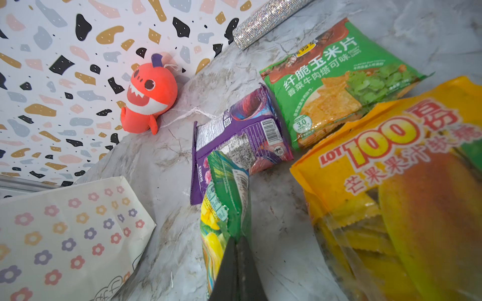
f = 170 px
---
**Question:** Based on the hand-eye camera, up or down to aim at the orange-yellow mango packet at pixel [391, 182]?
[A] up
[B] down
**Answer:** A

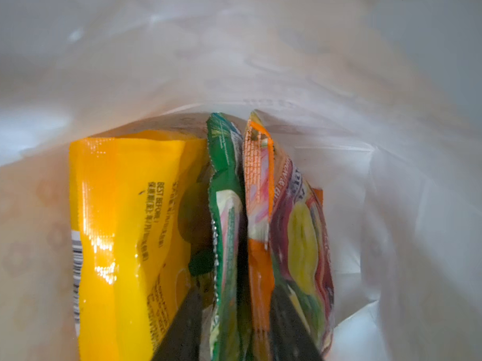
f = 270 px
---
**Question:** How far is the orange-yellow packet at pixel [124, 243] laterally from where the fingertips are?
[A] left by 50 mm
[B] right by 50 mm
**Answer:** A

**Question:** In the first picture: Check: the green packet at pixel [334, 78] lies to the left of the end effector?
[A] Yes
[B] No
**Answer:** B

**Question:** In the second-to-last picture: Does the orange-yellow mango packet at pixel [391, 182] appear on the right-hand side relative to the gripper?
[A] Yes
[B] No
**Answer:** A

